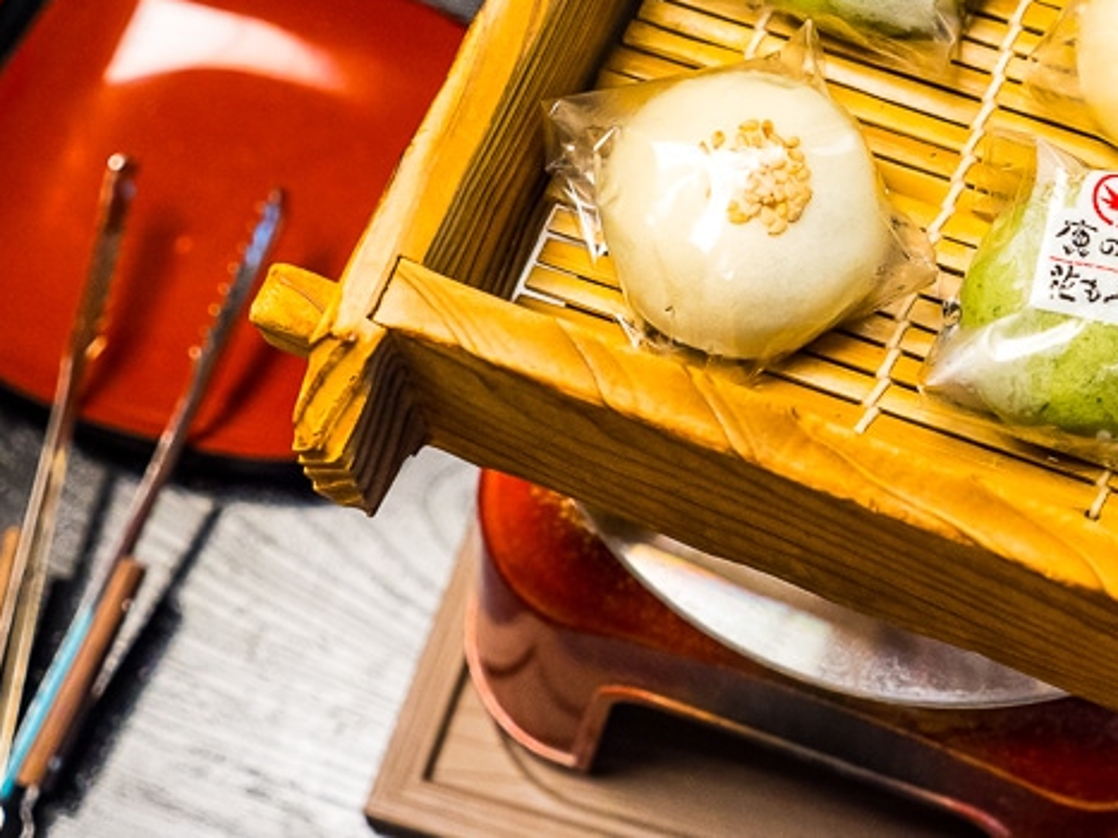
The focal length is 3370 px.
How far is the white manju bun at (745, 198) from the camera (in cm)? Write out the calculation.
Edge pixels: (598, 210), (891, 210)
Real size ~ 4.8 cm
Apparent size = 891 - 598 = 293 px
Distance = focal length * real size / apparent size = 3370 * 4.8 / 293 = 55.2 cm
